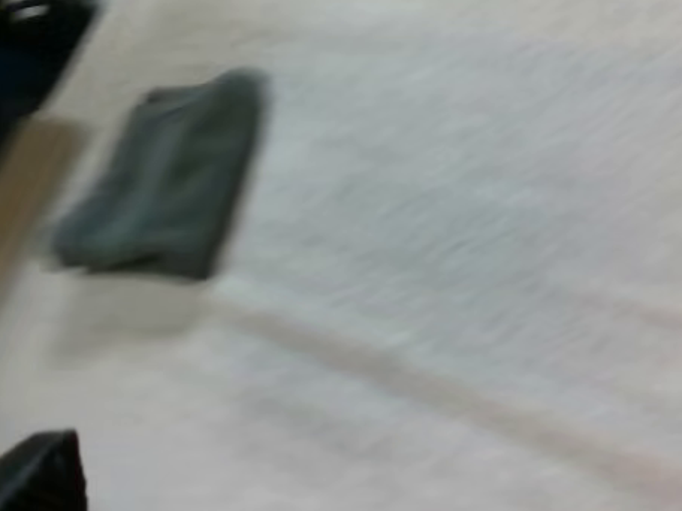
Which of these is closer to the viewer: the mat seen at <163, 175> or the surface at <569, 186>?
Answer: surface at <569, 186>
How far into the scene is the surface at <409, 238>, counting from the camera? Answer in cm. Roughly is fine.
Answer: 54
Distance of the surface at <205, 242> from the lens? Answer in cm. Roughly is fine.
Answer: 62
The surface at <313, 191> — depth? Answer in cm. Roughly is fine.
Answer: 60
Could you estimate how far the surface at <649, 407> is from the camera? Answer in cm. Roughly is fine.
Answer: 43
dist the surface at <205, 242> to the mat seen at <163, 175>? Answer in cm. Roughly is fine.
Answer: 7
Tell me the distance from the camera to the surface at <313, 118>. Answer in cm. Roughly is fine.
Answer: 62
